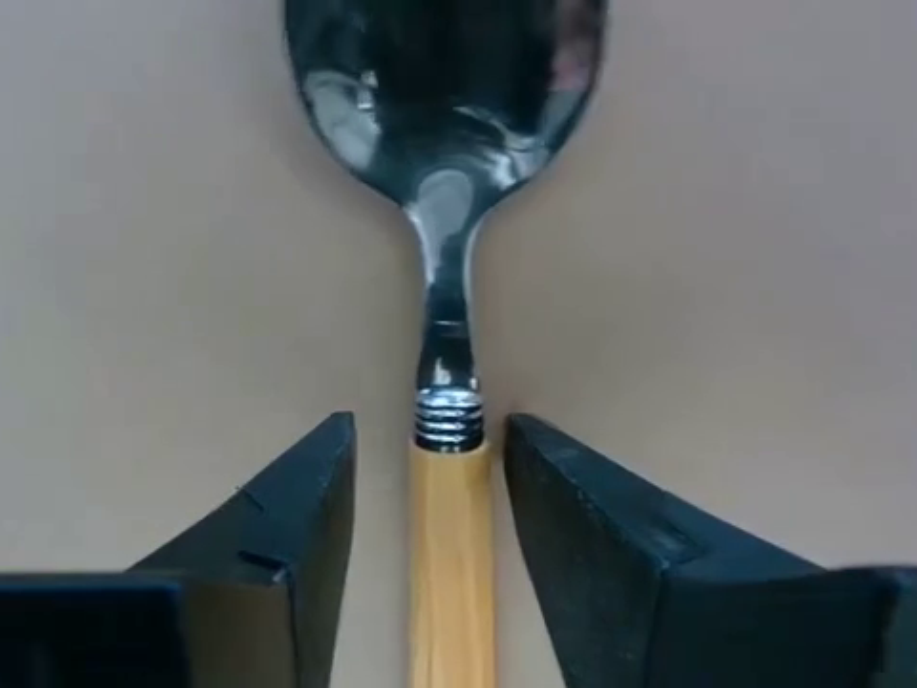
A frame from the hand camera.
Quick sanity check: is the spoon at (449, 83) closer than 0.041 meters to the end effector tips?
No.
